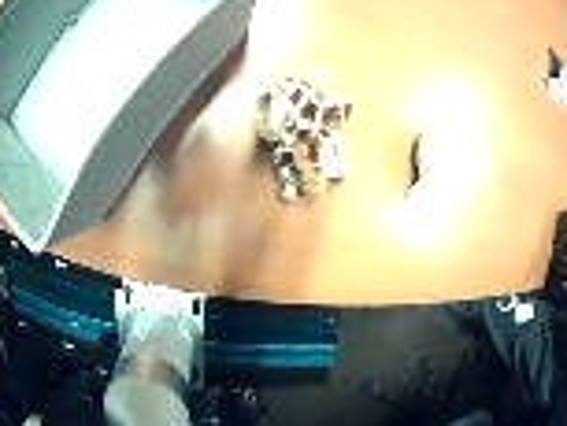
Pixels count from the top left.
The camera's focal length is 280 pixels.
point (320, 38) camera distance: 37.8 centimetres
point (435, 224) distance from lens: 47.0 centimetres
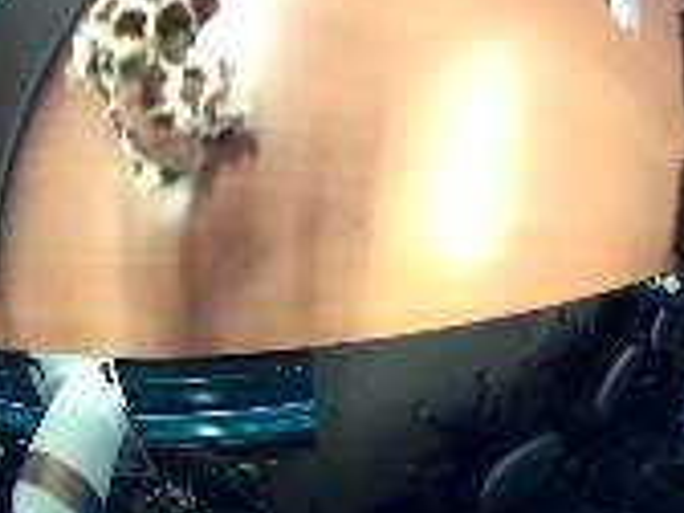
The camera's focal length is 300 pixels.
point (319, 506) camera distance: 137.1 centimetres
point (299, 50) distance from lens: 25.9 centimetres
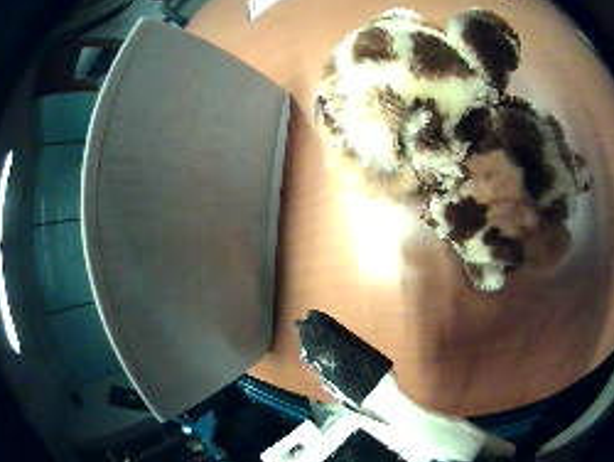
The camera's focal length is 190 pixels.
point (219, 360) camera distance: 14.5 centimetres
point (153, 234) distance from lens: 9.2 centimetres
